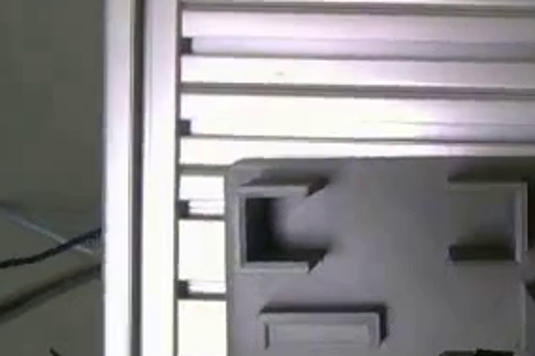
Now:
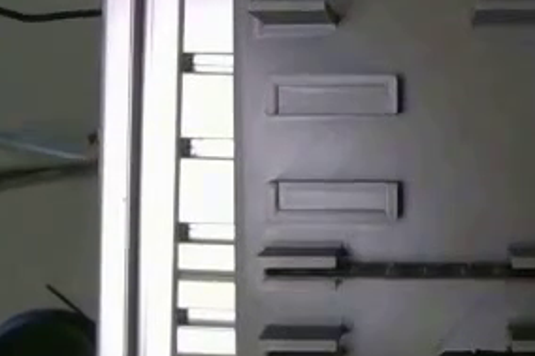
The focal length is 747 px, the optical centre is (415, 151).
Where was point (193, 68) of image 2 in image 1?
[188, 294]
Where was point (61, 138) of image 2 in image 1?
[63, 207]
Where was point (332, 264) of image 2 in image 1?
out of view
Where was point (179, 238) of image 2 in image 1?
out of view
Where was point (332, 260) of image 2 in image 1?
out of view
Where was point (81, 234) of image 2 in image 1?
[85, 301]
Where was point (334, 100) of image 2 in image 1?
[320, 334]
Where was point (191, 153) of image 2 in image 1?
out of view
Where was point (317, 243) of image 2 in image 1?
out of view
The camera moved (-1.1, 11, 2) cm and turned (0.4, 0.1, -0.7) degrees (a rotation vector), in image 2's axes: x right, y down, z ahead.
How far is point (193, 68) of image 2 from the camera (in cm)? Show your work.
Match in image 1: (188, 294)
Lens distortion: small
Without the rotation = (188, 294) rotated by (-0.4, -0.1, 0.7) degrees = (185, 297)
Shift in y = 297 - 68 = 229 px
Pixels from centre = 297 - 151 = 146 px
Depth = (focal length * move down - pixels from centre * move ahead) / shift = (747 * 11 - 146 * 2) / 229 = (8217 - 292) / 229 = 7925 / 229 = 34.6 cm
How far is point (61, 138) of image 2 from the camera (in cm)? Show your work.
Match in image 1: (63, 207)
Lens distortion: small
Without the rotation = (63, 207) rotated by (-0.4, -0.1, 0.7) degrees = (61, 208)
Shift in y = 208 - 138 = 70 px
Pixels from centre = 208 - 151 = 57 px
Depth = (focal length * move down - pixels from centre * move ahead) / shift = (747 * 11 - 57 * 2) / 70 = (8217 - 114) / 70 = 8103 / 70 = 115.8 cm
